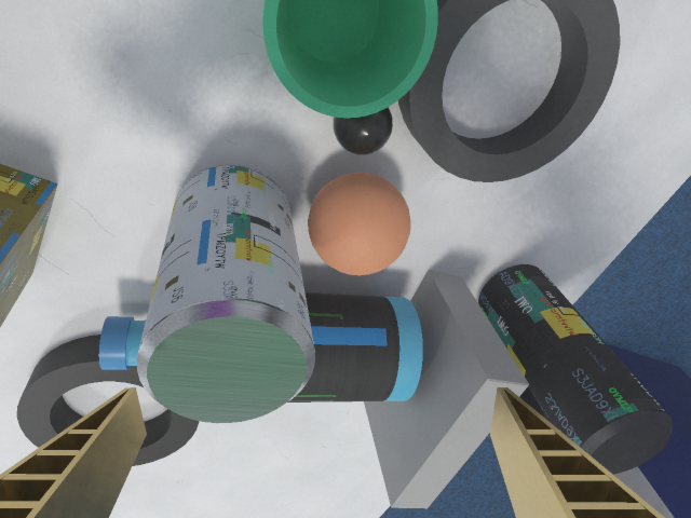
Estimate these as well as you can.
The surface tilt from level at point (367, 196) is 61°.
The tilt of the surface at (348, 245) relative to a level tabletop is 24°.
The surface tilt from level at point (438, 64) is 0°.
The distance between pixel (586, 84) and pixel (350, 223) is 14.2 centimeters.
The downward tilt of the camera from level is 53°.
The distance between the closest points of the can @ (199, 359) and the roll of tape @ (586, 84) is 7.8 centimeters.
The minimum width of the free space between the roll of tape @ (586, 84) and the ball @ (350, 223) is 2.4 centimeters.
